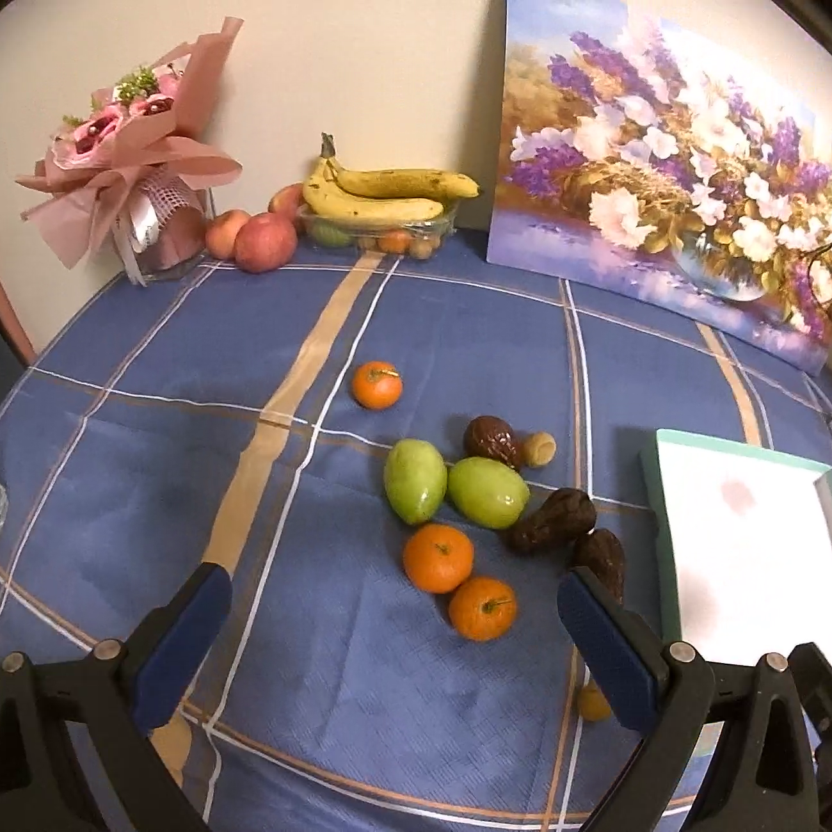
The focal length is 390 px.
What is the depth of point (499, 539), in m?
0.230
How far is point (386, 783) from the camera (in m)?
0.150
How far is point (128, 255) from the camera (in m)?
0.348
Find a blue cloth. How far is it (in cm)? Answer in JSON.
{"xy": [340, 688], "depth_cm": 18.1}
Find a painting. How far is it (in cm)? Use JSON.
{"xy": [660, 171], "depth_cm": 27.6}
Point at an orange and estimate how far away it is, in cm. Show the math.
Location: (440, 553)
Opposite edges: (403, 554), (472, 563)
Size in the image = √((472 - 403)² + (563 - 554)²) = 70 px
Real size ≈ 3.8 cm
Distance = focal length · real size / size in the image = 390 · 3.8 / 70 = 21.2 cm
